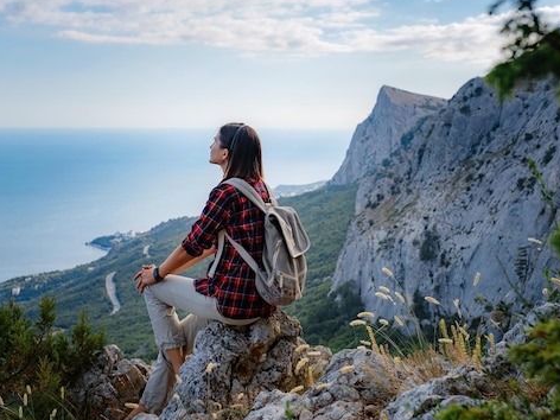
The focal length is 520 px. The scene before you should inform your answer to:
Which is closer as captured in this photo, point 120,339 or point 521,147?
point 521,147

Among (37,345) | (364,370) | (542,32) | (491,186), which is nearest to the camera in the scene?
(542,32)

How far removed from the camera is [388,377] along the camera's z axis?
169 inches

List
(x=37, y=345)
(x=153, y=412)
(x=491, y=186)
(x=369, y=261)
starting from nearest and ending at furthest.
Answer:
(x=153, y=412) < (x=37, y=345) < (x=491, y=186) < (x=369, y=261)

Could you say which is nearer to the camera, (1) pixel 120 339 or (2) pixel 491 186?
(2) pixel 491 186

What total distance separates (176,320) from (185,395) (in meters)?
1.03

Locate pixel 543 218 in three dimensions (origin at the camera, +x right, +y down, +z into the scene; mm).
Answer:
(19990, 667, 40214)

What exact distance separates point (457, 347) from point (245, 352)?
2088 mm

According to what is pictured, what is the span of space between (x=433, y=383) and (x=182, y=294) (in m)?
2.82

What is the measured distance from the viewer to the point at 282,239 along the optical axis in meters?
4.96

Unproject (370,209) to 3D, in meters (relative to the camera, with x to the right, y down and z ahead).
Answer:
(11.98, -0.09, 69.08)

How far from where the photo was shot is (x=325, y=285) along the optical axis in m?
72.2

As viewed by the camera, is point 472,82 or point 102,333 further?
point 472,82

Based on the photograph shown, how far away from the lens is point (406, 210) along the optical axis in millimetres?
59981

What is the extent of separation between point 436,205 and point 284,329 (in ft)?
167

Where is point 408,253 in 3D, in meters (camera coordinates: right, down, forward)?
(12.71, 4.29, 51.88)

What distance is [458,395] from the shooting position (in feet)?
10.3

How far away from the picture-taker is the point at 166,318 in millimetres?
5539

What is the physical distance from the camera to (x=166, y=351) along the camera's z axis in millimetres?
5564

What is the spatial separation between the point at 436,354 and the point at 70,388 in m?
4.94

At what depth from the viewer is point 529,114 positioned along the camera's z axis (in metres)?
51.8

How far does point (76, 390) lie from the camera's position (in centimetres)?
692

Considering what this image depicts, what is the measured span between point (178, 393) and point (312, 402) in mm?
1366
